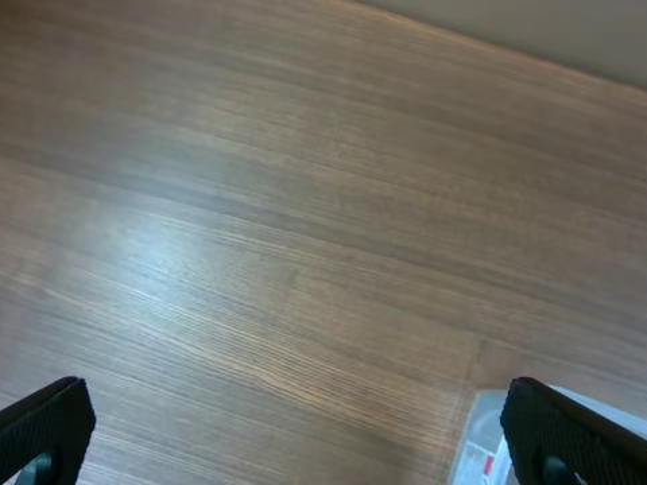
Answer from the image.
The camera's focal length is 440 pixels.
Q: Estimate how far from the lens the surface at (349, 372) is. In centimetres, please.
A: 36.1
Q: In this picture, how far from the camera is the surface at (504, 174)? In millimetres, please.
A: 407
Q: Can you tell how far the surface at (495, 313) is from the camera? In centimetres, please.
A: 37.7
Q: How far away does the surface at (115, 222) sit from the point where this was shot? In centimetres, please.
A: 38.5
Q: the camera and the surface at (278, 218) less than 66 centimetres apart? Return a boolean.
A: true
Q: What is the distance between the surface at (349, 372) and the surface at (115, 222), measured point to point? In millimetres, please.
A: 245
